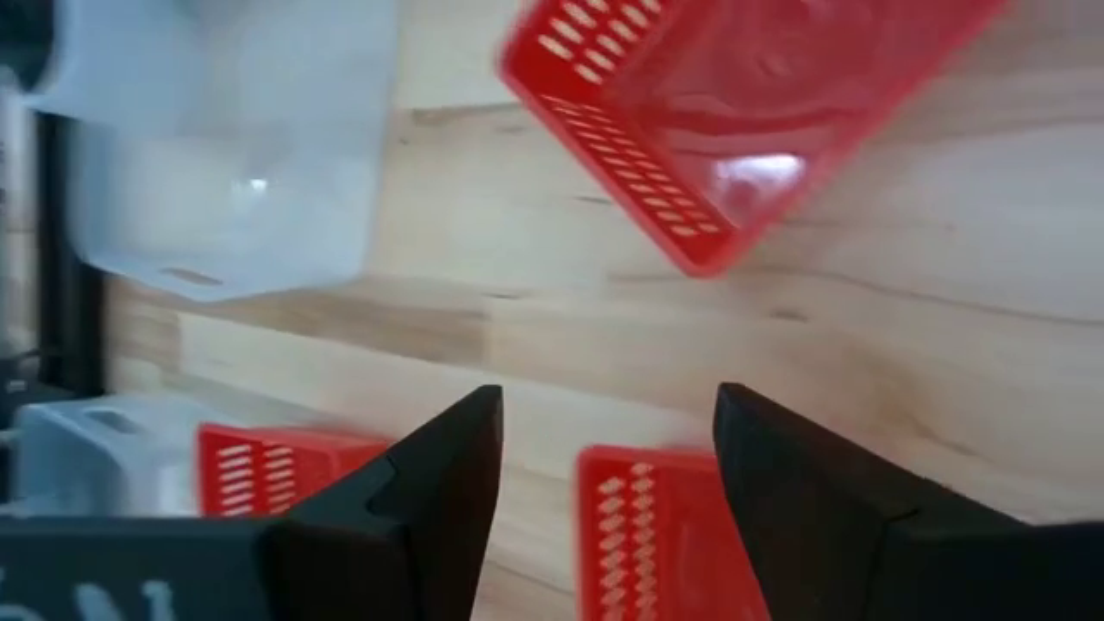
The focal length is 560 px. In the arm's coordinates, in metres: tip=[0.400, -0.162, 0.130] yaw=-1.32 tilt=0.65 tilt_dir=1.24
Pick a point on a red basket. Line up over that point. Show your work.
Red basket: at (733, 107)
Where the gripper would land: (763, 352)
Offset right in the picture ≈ -0.012 m
Offset up in the picture ≈ 0.104 m
Picture right, in the arm's axes = (cos(yaw), sin(yaw)) = (cos(-1.32), sin(-1.32)) = (0.248, -0.969)
Picture up, in the arm's axes = (-sin(yaw), cos(yaw)) = (0.969, 0.248)
Move = offset right * picture right + offset up * picture up = -0.012 * (0.248, -0.969) + 0.104 * (0.969, 0.248) = (0.098, 0.037) m
Goal = tip + move = (0.400, -0.162) + (0.098, 0.037) = (0.498, -0.125) m
Distance to move = sqrt(0.098^2 + 0.037^2) = 0.105 m
Lined up to begin with (within 0.02 m)? 0.105 >= 0.02, so no
